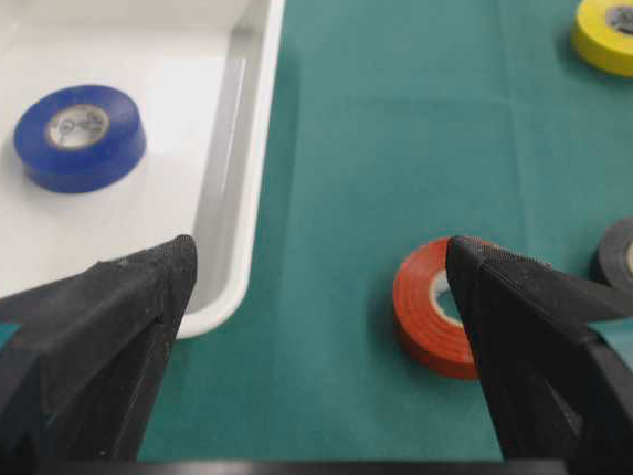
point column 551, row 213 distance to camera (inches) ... 16.2
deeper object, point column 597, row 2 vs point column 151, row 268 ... point column 597, row 2
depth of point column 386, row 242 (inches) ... 15.7
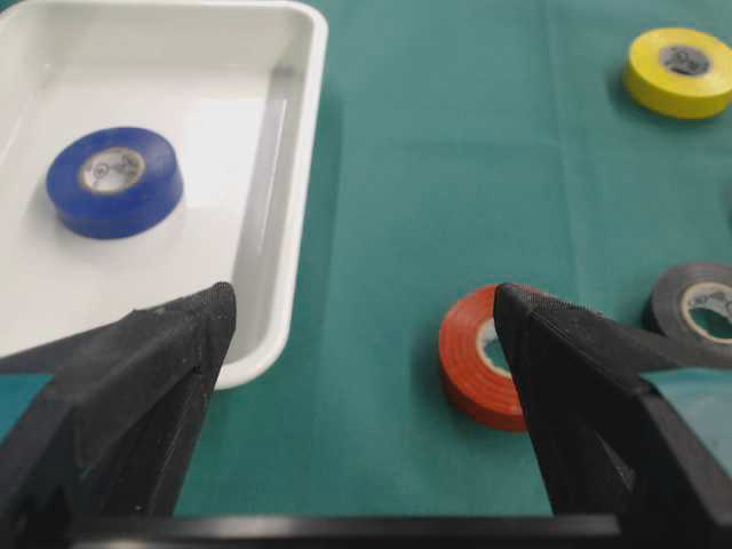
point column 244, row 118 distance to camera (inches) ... 19.1
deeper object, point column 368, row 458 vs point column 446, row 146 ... point column 446, row 146
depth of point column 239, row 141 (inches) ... 18.6
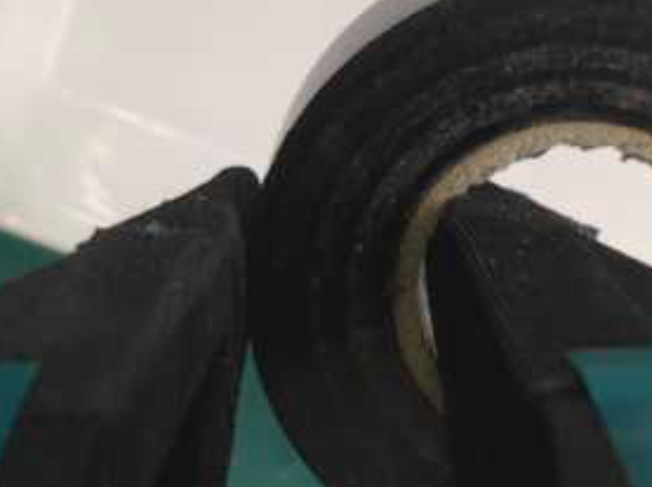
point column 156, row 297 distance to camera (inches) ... 4.6
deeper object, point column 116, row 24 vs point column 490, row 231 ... point column 116, row 24
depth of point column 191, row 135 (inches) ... 13.4
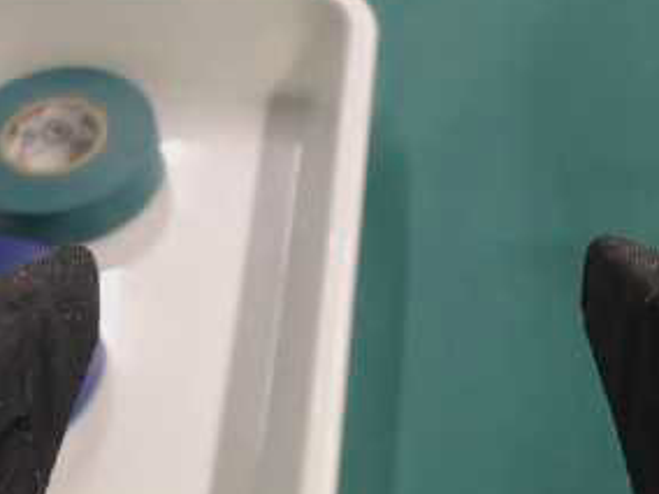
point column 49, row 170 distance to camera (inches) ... 19.3
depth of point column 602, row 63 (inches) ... 21.2
